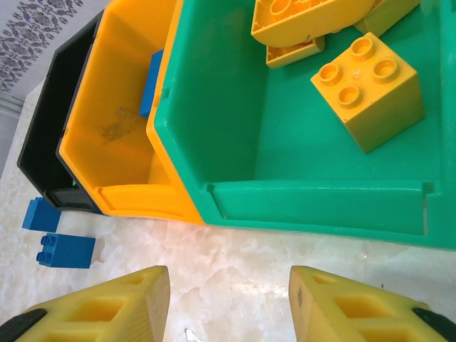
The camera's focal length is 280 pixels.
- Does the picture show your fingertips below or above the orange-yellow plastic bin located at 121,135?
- below
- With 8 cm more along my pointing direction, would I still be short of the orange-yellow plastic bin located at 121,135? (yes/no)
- yes
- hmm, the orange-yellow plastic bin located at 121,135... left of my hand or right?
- left
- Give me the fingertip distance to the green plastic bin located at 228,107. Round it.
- 10 cm
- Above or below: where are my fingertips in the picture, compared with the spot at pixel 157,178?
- below
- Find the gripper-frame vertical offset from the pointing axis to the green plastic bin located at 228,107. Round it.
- up by 4 cm
